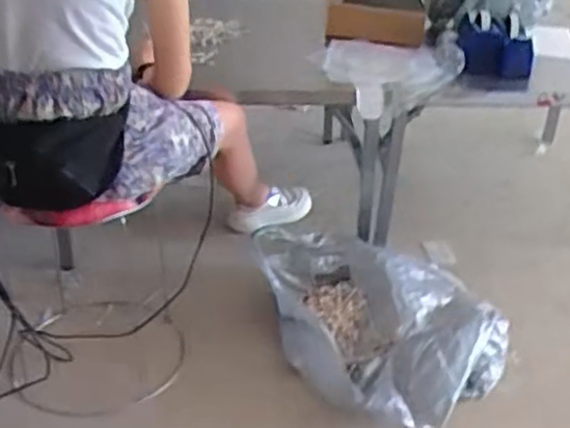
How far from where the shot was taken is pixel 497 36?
1.730m

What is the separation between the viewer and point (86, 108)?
1.085m

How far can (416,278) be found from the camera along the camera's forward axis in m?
1.597

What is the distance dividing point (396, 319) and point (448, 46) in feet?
2.228

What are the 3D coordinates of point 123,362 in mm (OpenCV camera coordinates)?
(-323, 295, 1449)

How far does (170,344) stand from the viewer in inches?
58.83

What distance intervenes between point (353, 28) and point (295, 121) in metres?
0.479

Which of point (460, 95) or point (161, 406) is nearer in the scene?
point (161, 406)

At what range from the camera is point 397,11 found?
6.558 feet

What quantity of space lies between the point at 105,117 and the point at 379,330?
2.377ft

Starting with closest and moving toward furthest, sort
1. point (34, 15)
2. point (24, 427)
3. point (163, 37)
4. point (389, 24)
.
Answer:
point (34, 15) < point (163, 37) < point (24, 427) < point (389, 24)

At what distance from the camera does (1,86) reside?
3.503 ft

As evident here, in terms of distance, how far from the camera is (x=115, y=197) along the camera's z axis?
1204mm

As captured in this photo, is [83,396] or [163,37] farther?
[83,396]

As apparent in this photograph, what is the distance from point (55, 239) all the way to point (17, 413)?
0.481 meters

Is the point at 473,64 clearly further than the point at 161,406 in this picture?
Yes

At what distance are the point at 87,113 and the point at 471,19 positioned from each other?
1116 millimetres

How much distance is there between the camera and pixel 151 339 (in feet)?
4.924

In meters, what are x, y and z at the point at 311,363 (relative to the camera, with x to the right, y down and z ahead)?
(0.055, 0.302, 1.465)

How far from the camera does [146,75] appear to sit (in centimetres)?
132.9

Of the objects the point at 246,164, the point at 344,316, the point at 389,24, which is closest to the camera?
the point at 344,316

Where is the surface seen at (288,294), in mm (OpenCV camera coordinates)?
(7, 175, 1572)

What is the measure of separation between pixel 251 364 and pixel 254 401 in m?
0.094
